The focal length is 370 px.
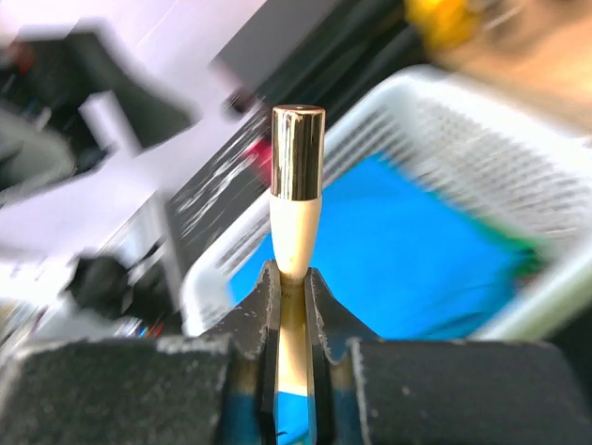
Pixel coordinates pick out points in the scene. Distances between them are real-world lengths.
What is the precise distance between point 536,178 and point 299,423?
0.875 feet

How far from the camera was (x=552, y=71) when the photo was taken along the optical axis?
1.248 ft

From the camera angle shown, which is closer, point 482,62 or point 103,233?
point 482,62

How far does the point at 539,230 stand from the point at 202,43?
0.617 metres

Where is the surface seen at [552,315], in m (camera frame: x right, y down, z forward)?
(0.144, 0.052, 0.203)

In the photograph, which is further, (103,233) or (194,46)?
(103,233)

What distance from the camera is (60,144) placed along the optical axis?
0.614 feet

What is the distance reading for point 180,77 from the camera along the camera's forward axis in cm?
69.0

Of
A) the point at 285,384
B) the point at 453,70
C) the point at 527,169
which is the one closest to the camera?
the point at 285,384

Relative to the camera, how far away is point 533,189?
0.963 ft

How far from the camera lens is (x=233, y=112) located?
0.454 m

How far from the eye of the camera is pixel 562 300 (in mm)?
201

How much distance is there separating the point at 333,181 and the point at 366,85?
10.8 centimetres

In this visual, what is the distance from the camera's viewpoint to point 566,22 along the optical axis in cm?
40.0

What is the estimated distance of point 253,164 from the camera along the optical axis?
0.645m

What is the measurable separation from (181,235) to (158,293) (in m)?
0.126

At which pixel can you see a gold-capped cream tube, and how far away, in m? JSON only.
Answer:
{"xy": [296, 184], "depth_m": 0.112}

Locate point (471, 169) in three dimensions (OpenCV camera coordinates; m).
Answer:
(0.174, -0.052, 0.362)
